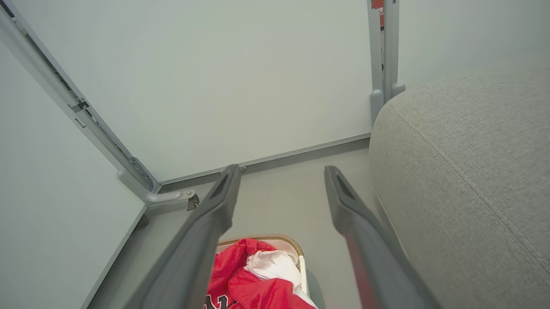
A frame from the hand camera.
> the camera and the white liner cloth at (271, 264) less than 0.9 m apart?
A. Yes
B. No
A
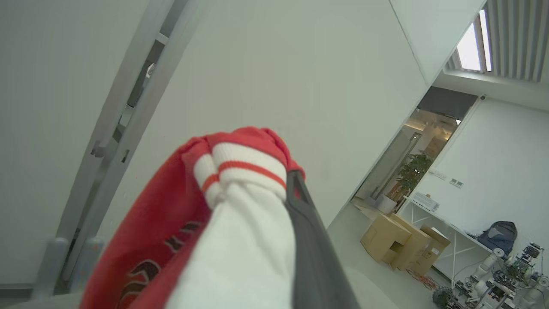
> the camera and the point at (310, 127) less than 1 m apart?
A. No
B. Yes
B
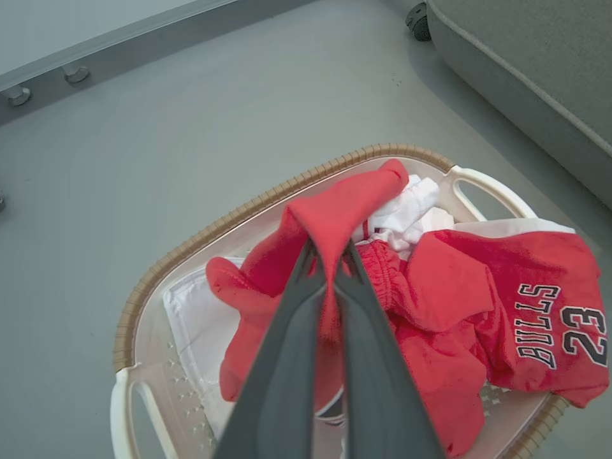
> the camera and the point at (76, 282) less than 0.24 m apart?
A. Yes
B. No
B
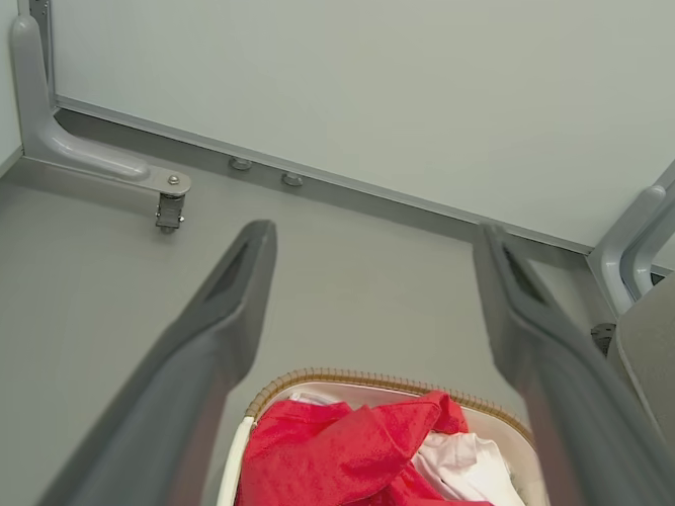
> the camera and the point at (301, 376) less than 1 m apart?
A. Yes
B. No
A
